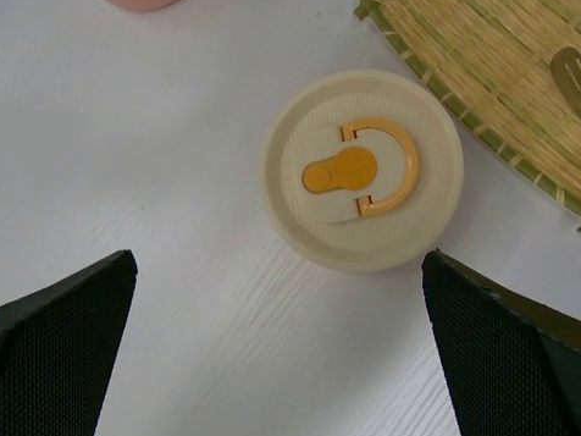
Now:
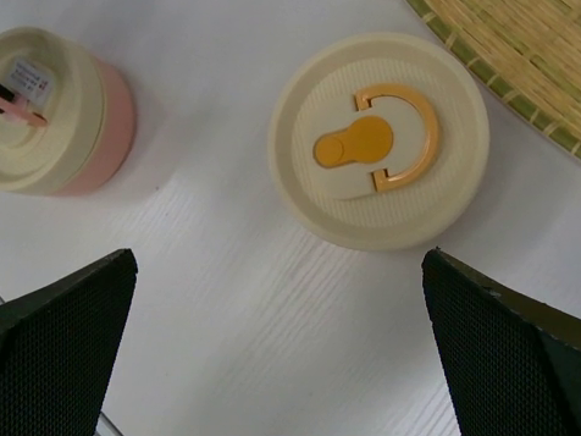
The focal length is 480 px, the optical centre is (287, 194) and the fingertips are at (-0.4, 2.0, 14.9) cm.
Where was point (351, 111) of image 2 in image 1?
[337, 141]
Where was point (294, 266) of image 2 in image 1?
[278, 285]
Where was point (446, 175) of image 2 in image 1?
[424, 202]
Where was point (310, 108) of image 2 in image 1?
[299, 136]
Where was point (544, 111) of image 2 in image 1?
[510, 144]
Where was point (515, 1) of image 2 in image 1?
[484, 43]
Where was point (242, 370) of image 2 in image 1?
[225, 385]
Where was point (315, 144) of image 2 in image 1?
[304, 171]
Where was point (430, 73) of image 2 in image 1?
[410, 109]
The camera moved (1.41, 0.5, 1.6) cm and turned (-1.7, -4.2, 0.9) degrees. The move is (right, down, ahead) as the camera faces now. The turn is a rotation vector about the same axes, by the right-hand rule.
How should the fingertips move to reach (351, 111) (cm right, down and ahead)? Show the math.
Match in image 1: (337, 141)
Lens distortion: small
With the camera's turn undone = (337, 141) rotated by (1.7, 4.2, -0.9) degrees = (372, 125)
Parallax in x = 372 - 351 = 21 px
Pixels from centre = 372 - 287 = 85 px
Depth = (focal length * move right - pixels from centre * move ahead) / parallax = (480 * 1.41 - 85 * 1.6) / 21 = (676.8 - 136) / 21 = 540.8 / 21 = 25.8 cm
Right of the camera = (x - centre x) * depth / focal length = (351 - 287) * 25.8 / 480 = 3.4 cm
Down from the camera = (y - centre y) * depth / focal length = (111 - 194) * 25.8 / 480 = -4.5 cm
From the fingertips = (right, down, depth) - fingertips = (3.4, -4.5, 25.8) - (-0.4, 2.0, 14.9) = (3.8, -6.5, 10.9) cm
Between the fingers? no
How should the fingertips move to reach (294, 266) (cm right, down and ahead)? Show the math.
Match in image 1: (278, 285)
Lens distortion: small
With the camera's turn undone = (278, 285) rotated by (1.7, 4.2, -0.9) degrees = (314, 270)
Parallax in x = 314 - 294 = 20 px
Pixels from centre = 314 - 287 = 27 px
Depth = (focal length * move right - pixels from centre * move ahead) / parallax = (480 * 1.41 - 27 * 1.6) / 20 = (676.8 - 43.2) / 20 = 633.6 / 20 = 31.7 cm
Right of the camera = (x - centre x) * depth / focal length = (294 - 287) * 31.7 / 480 = 0.5 cm
Down from the camera = (y - centre y) * depth / focal length = (266 - 194) * 31.7 / 480 = 4.8 cm
From the fingertips = (right, down, depth) - fingertips = (0.5, 4.8, 31.7) - (-0.4, 2.0, 14.9) = (0.9, 2.8, 16.8) cm
Between the fingers? no
